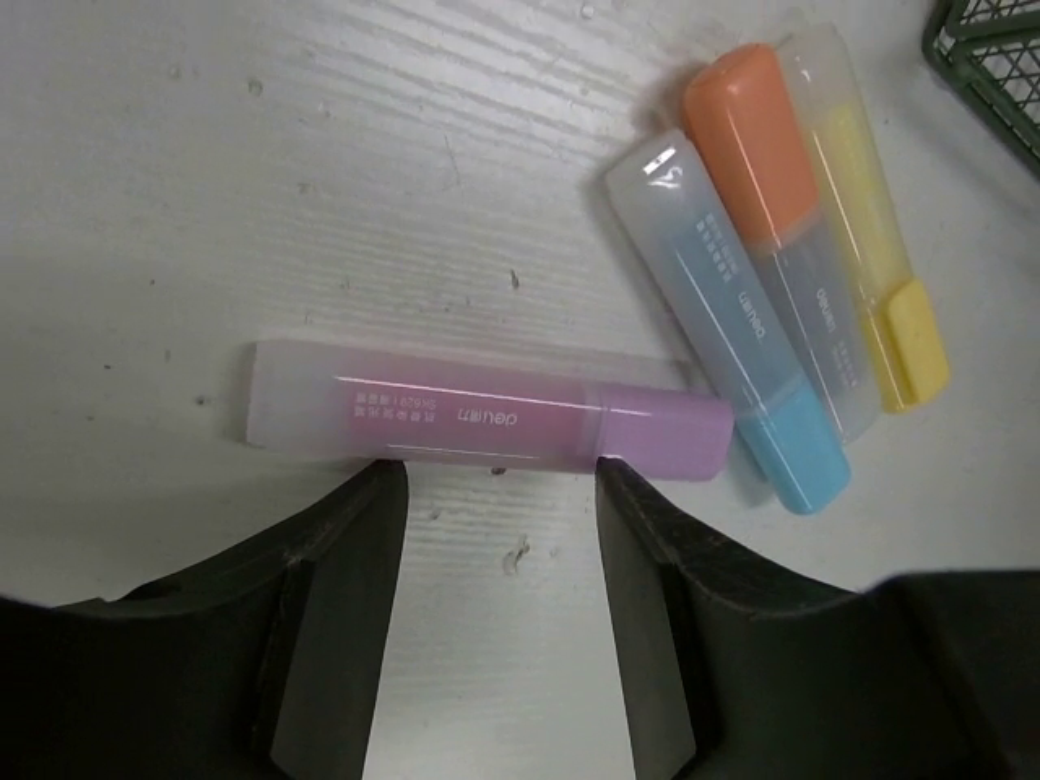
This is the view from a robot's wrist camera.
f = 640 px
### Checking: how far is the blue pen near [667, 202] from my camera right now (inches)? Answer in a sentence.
The blue pen near [667, 202] sits 5.9 inches from the camera.

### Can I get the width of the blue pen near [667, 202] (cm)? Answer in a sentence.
Measured across, the blue pen near [667, 202] comes to 2.2 centimeters.

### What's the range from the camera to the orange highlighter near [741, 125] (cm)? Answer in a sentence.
The orange highlighter near [741, 125] sits 14.3 centimeters from the camera.

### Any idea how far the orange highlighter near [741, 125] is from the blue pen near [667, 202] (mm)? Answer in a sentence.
The distance separating the orange highlighter near [741, 125] and the blue pen near [667, 202] is roughly 23 millimeters.

